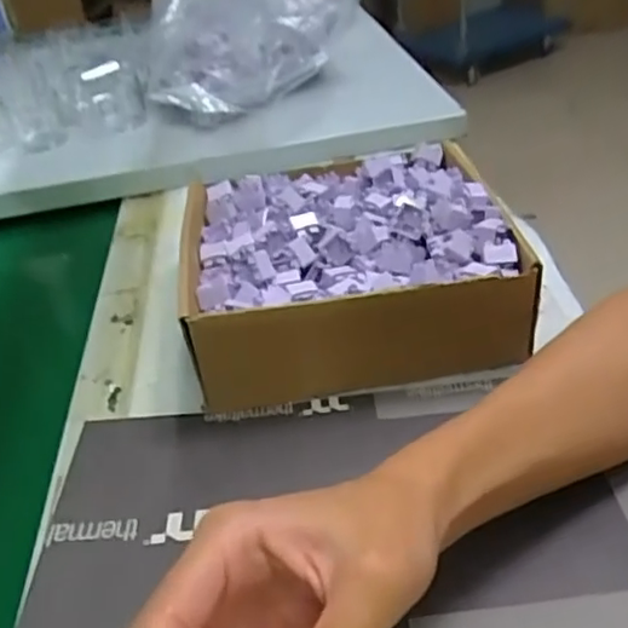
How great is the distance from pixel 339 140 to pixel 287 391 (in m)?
0.347

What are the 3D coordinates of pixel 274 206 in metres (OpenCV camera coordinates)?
(-0.029, -0.079, 0.528)

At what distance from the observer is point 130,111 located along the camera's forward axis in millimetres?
820

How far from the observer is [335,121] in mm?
817

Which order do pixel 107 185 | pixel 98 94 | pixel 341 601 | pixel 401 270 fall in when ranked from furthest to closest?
pixel 98 94 → pixel 107 185 → pixel 401 270 → pixel 341 601

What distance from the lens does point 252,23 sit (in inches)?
27.47

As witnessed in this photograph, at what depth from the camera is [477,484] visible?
0.953ft

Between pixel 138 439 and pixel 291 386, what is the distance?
91 millimetres

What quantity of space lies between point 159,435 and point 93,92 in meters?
0.566

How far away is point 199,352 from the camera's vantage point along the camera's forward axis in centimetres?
40.1

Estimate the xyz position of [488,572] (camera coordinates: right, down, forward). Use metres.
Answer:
(0.078, 0.116, 0.326)

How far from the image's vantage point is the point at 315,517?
24.8 centimetres

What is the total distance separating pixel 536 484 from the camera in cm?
32.2

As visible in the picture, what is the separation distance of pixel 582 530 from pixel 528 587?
4.5 centimetres

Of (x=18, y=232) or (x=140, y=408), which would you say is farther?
(x=18, y=232)

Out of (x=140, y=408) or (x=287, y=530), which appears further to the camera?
(x=140, y=408)

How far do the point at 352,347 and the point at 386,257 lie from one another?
0.255ft

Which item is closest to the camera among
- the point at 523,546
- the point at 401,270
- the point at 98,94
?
the point at 523,546

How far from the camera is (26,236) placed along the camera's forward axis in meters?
0.704

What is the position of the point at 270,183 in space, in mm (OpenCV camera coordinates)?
(-33, -100, 545)

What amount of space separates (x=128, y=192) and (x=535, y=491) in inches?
19.96

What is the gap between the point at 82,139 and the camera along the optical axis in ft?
2.531

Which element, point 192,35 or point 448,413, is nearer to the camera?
point 448,413
